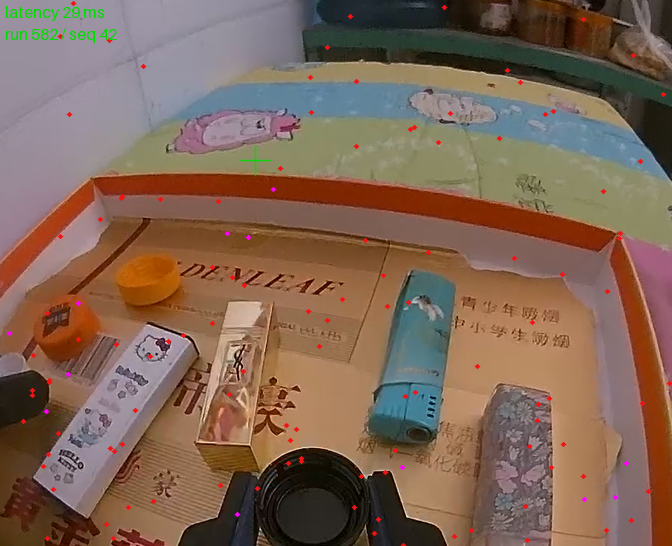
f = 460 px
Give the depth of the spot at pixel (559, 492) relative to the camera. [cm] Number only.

12.5

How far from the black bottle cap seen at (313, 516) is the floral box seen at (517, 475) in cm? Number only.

5.9

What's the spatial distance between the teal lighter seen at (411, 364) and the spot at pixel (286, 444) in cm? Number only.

5.0

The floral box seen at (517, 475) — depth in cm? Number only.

11.3

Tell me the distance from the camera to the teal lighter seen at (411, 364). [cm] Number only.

15.2

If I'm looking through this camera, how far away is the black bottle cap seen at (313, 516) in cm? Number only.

11.1

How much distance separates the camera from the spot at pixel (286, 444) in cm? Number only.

14.3

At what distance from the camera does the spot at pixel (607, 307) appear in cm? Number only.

18.1

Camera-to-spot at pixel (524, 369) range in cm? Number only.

16.6

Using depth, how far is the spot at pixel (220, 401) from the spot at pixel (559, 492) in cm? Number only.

11.6

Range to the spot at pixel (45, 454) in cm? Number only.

14.1

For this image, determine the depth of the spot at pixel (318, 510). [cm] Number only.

11.2

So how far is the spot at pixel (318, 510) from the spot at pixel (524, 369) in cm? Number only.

10.0

